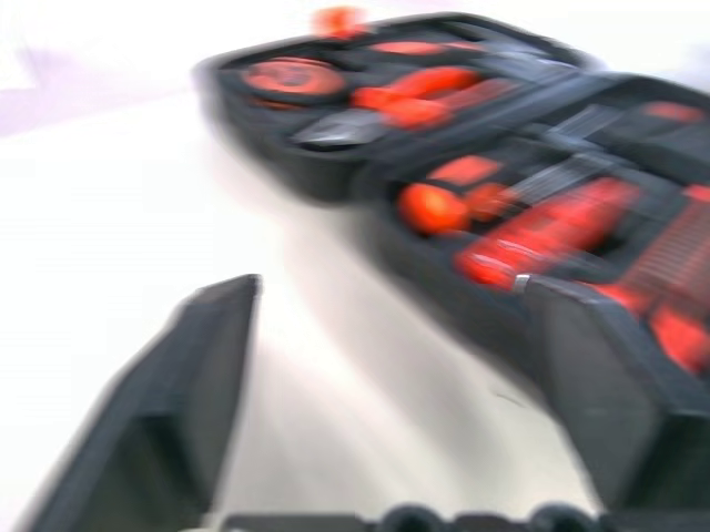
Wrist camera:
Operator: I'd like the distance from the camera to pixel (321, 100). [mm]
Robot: 236 millimeters.
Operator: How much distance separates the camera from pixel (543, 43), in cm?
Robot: 31 centimeters.
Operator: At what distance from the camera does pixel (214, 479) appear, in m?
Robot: 0.07 meters.
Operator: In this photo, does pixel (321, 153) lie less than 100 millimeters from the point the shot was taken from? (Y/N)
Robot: N.
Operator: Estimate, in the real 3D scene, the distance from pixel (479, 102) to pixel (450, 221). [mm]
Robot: 102 millimeters.
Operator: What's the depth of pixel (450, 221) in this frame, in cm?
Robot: 18 centimeters.
